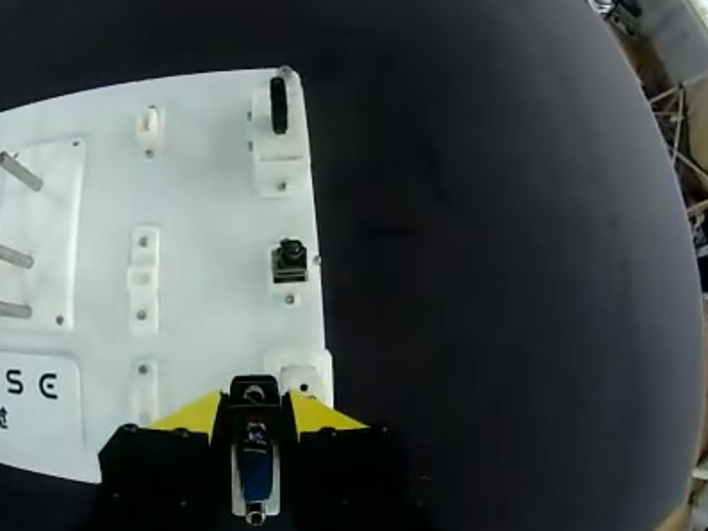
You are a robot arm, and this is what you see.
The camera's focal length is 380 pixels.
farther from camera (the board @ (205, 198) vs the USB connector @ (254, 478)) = The board
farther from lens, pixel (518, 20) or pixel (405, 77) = Pixel (518, 20)
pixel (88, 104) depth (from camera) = 188 mm
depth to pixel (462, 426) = 210 mm
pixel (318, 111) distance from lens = 228 mm
